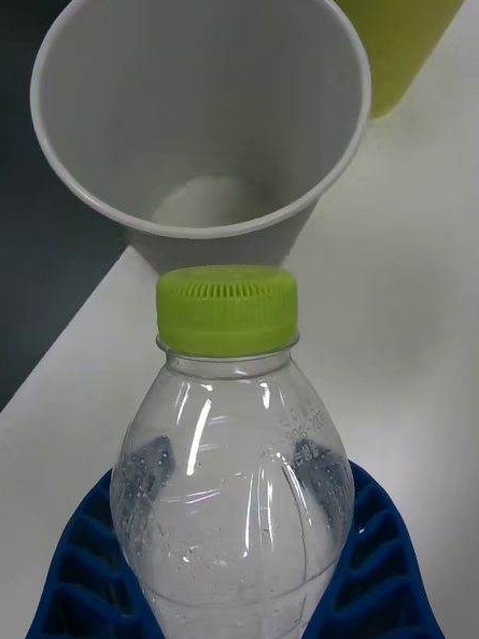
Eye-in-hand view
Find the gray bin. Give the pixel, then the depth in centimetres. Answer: column 206, row 119, 41.7 centimetres
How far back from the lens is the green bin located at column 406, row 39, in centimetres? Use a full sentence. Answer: From the viewpoint of this photo, the green bin located at column 406, row 39 is 40.7 centimetres away.
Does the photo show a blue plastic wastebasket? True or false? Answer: false
